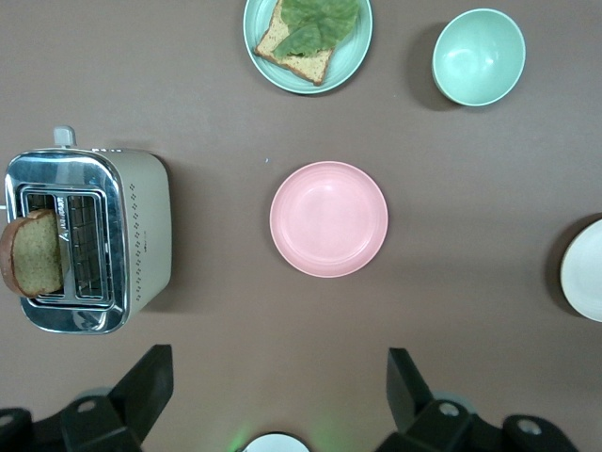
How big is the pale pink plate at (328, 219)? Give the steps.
Actual size ≈ 20.1 cm
Edges: (270, 219), (388, 219)
Size in pixels = 388 - 270 = 118 px
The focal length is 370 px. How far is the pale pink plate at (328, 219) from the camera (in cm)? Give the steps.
Distance from the camera = focal length · actual size / size in pixels = 370 · 20.1 / 118 = 63.0 cm
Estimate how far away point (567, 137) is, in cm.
60.0
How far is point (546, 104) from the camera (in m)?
0.590
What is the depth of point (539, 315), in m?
0.661
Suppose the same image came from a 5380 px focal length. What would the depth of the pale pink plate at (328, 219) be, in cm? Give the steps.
Distance from the camera = focal length · actual size / size in pixels = 5380 · 20.1 / 118 = 916.4 cm
